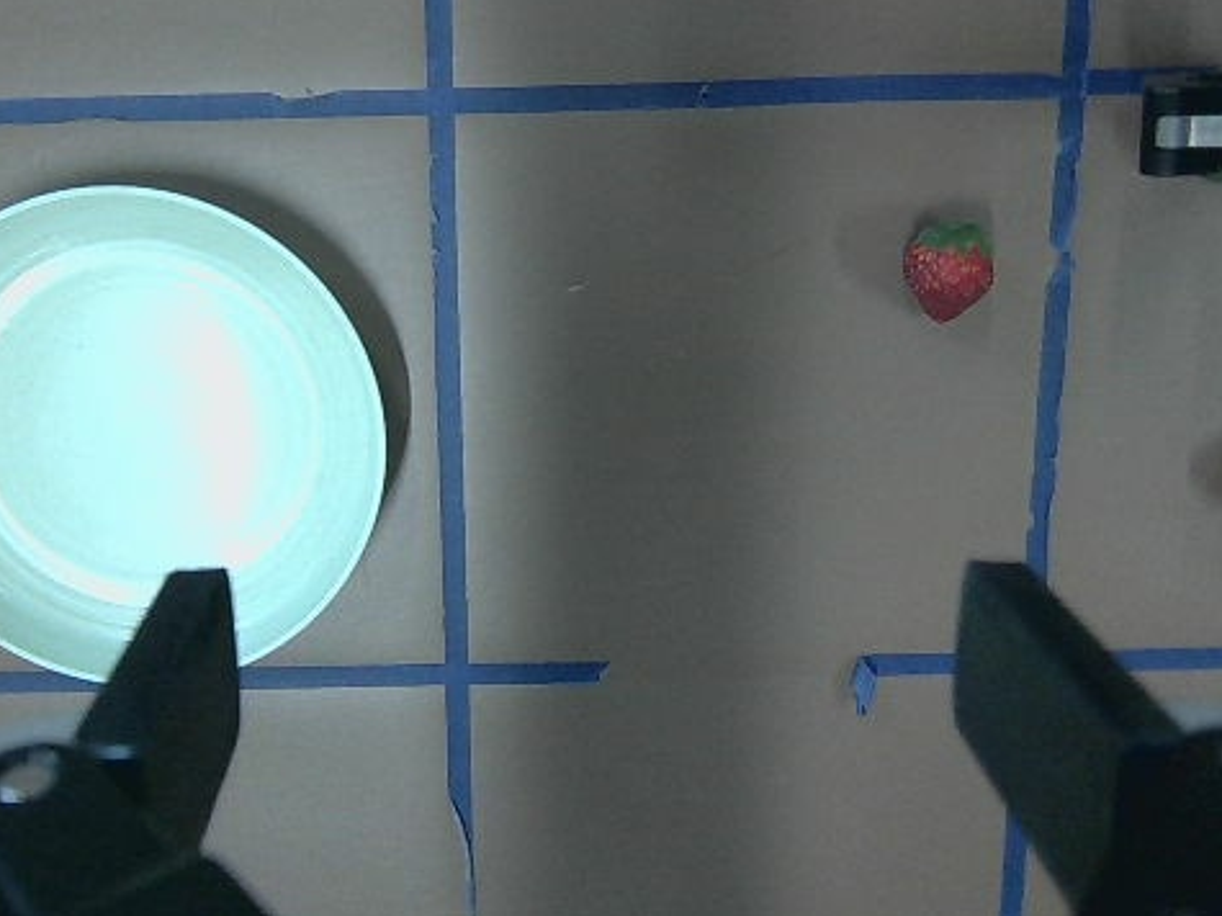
<question>Which side should I shove the plate located at (x=122, y=392) from, right or left, so it slides out of the frame across the more distant side edge?
1) left
2) right</question>
<answer>1</answer>
<question>In photo terms, if a rope tied to the strawberry located at (x=945, y=261) is pulled rightwards, does the strawberry located at (x=945, y=261) move away from the centre or toward the centre?
1) toward the centre
2) away from the centre</question>
<answer>2</answer>
<question>Which side of the image, right or left, is nearer to the strawberry located at (x=945, y=261)?
1) right
2) left</question>
<answer>1</answer>
